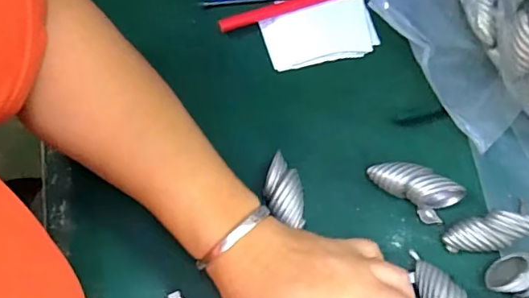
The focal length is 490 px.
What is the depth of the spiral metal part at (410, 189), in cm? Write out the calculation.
Edges: (369, 166), (441, 222)
True size: about 6.6 cm
Apparent size = sqrt((441 - 369)^2 + (222 - 166)^2) = 91 px
Distance from the camera = focal length * true size / apparent size = 490 * 6.6 / 91 = 35.5 cm
